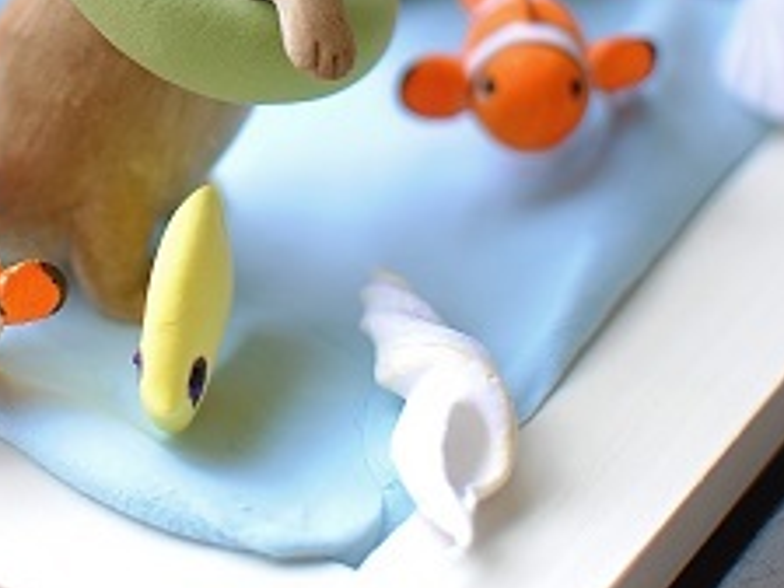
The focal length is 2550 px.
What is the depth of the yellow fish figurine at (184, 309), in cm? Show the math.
Endpoints: (213, 184), (162, 432)
Physical span ~ 4.1 cm
Apparent span = sqrt((213 - 162)**2 + (432 - 184)**2) = 253 px
Distance from the camera = focal length * physical span / apparent span = 2550 * 4.1 / 253 = 41.3 cm
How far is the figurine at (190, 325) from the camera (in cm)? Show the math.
Endpoints: (211, 183), (165, 433)
Physical span ~ 4.1 cm
Apparent span = sqrt((211 - 165)**2 + (433 - 183)**2) = 254 px
Distance from the camera = focal length * physical span / apparent span = 2550 * 4.1 / 254 = 41.2 cm
